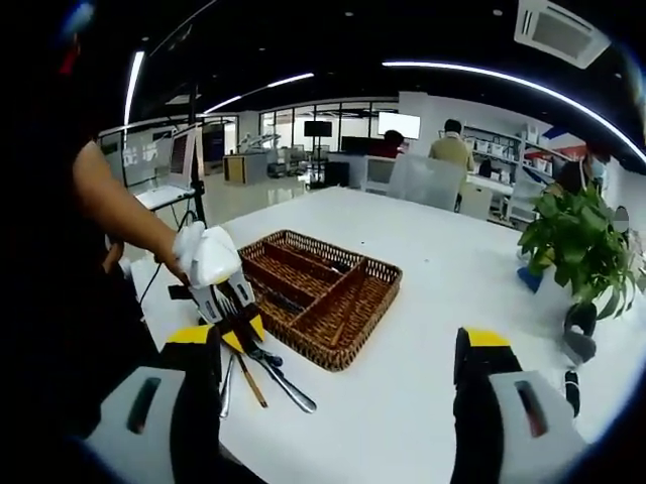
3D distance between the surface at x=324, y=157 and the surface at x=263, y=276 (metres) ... 5.37
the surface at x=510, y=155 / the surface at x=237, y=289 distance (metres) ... 5.18
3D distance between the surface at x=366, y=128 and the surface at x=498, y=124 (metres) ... 3.47
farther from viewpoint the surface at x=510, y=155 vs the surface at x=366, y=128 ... surface at x=366, y=128
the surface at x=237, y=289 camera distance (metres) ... 0.28
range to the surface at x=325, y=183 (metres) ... 4.88
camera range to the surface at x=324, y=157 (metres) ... 5.37
